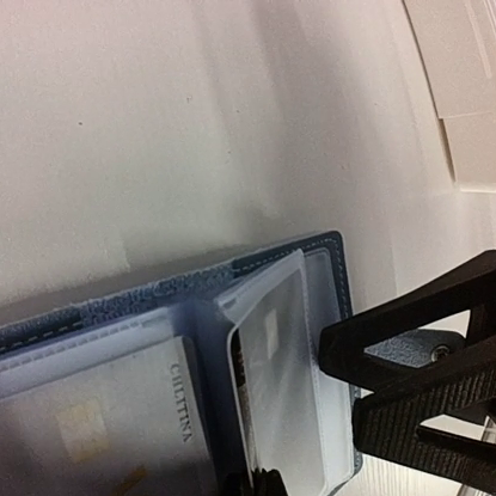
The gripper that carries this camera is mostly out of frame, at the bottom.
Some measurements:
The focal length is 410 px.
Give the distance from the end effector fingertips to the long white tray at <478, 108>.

0.280m.

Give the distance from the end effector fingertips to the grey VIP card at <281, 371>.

0.035m.

